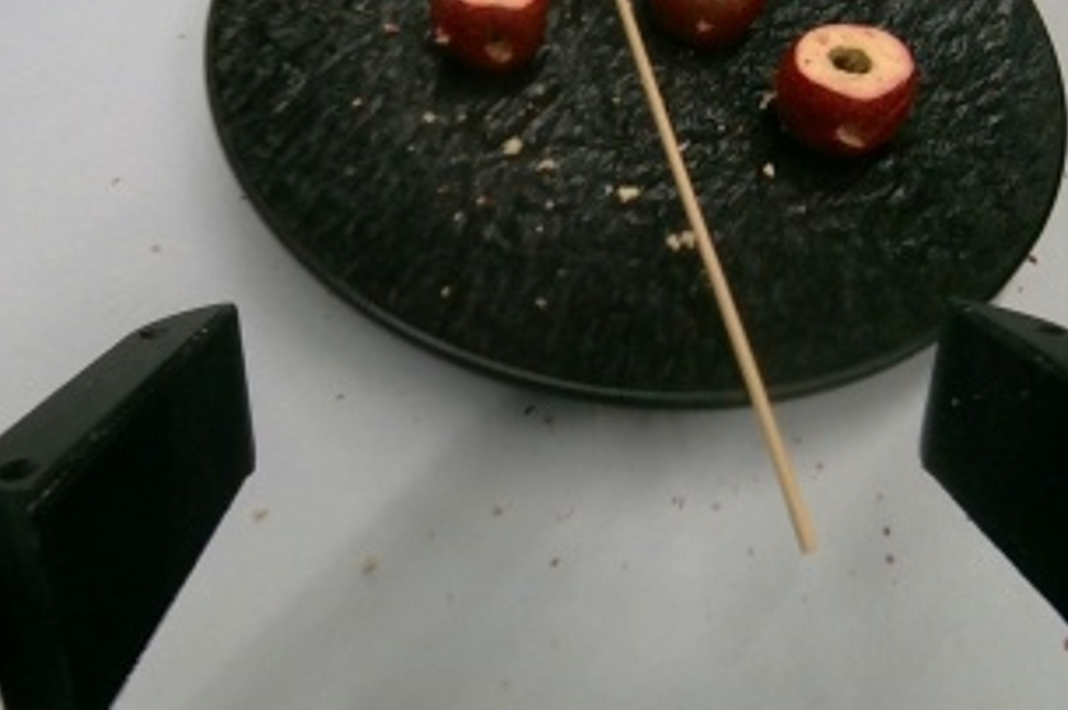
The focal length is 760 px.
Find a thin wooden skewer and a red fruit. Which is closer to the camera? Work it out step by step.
Thin wooden skewer: at (625, 12), depth ≈ 20.5 cm
Red fruit: at (845, 71), depth ≈ 17.1 cm
Comparison: 17.1 < 20.5
Answer: red fruit
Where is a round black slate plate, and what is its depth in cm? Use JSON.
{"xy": [477, 243], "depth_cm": 16.4}
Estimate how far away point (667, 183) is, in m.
0.180
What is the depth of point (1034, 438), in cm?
7.8
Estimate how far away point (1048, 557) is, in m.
0.078
